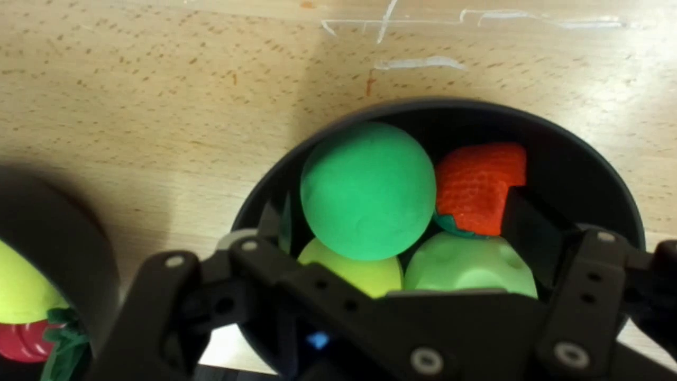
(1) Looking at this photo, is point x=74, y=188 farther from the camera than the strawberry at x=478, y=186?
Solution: Yep.
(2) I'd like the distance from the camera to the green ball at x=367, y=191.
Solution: ~15.9 centimetres.
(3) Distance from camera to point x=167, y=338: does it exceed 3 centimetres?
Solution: Yep.
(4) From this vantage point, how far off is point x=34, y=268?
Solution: ~19.1 centimetres.
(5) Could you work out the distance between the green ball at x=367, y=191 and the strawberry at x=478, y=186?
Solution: ~5.3 centimetres.
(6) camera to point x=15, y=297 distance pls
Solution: ~19.6 centimetres.
